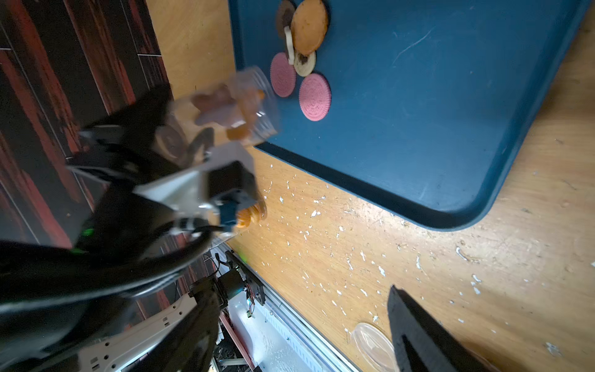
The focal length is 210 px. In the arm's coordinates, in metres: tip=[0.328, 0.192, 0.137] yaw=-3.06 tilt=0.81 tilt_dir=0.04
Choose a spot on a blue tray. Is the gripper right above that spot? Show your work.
Blue tray: pixel (438, 74)
Where the gripper would land: (413, 202)
Gap right in the picture ≈ -0.003 m
Gap up in the picture ≈ 0.091 m
Picture right, in the arm's axes = (cos(yaw), sin(yaw)) = (cos(-3.06), sin(-3.06)) = (-0.997, -0.082)
Picture up, in the arm's axes = (-sin(yaw), cos(yaw)) = (0.082, -0.997)
Move = gap right × picture right + gap up × picture up = -0.003 × (-0.997, -0.082) + 0.091 × (0.082, -0.997) = (0.010, -0.090) m
Goal = tip + move = (0.328, 0.192) + (0.010, -0.090) = (0.338, 0.102) m
Distance to move = √(0.010² + (-0.090)²) = 0.091 m
Lined up (within 0.02 m)? 0.091 ≥ 0.02, so no
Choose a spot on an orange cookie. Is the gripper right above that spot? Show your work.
Orange cookie: pixel (310, 17)
Where the gripper would land: (413, 202)
Gap right in the picture ≈ -0.114 m
Gap up in the picture ≈ 0.135 m
Picture right, in the arm's axes = (cos(yaw), sin(yaw)) = (cos(-3.06), sin(-3.06)) = (-0.997, -0.082)
Picture up, in the arm's axes = (-sin(yaw), cos(yaw)) = (0.082, -0.997)
Move = gap right × picture right + gap up × picture up = -0.114 × (-0.997, -0.082) + 0.135 × (0.082, -0.997) = (0.125, -0.125) m
Goal = tip + move = (0.328, 0.192) + (0.125, -0.125) = (0.453, 0.067) m
Distance to move = √(0.125² + (-0.125)²) = 0.177 m
Lined up (within 0.02 m)? 0.177 ≥ 0.02, so no
